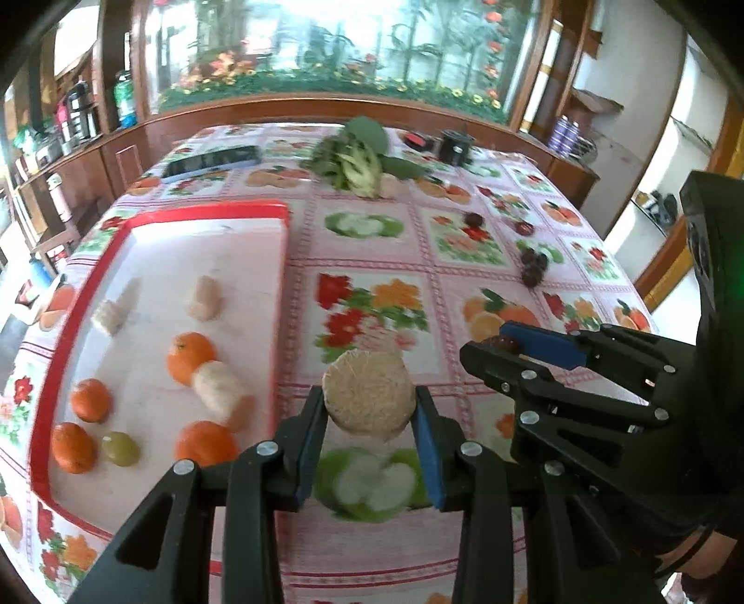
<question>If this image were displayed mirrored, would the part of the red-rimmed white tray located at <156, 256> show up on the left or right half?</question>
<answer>Right</answer>
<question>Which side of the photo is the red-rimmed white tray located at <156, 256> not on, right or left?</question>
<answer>Right</answer>
